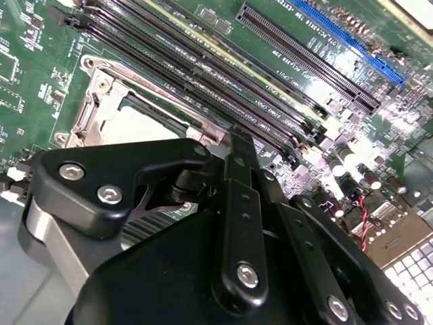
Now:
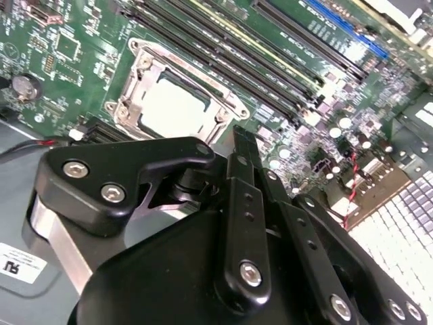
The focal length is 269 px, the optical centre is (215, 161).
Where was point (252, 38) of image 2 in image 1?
[237, 58]
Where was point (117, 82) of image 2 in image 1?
[68, 109]
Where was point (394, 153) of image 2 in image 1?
[407, 193]
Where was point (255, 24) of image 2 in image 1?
[241, 40]
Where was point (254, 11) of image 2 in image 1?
[239, 24]
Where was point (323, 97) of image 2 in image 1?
[323, 128]
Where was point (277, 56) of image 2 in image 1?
[269, 80]
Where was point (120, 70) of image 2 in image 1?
[71, 93]
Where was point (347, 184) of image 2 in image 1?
[352, 230]
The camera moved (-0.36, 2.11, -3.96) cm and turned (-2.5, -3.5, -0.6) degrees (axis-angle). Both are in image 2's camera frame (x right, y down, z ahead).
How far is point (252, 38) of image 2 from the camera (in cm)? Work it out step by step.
Match in image 1: (237, 58)
Lens distortion: small
With the camera's turn undone = (237, 58) rotated by (2.5, 3.5, 0.6) degrees = (255, 44)
Shift in y = 44 - 38 = 6 px, too small to triangulate
Depth: about 17.9 cm
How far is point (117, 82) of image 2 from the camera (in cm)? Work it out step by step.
Match in image 1: (68, 109)
Lens distortion: small
With the camera's turn undone = (68, 109) rotated by (2.5, 3.5, 0.6) degrees = (88, 97)
Shift in x = 88 - 117 = -29 px
Pixels from centre = 88 - 215 = -127 px
Depth = (focal length * move right - pixels from centre * move ahead) / shift = (269 * (-0.36) - (-127) * (-3.96)) / (-29) = (-96.84 - 502.92) / (-29) = -599.76 / (-29) = 20.7 cm
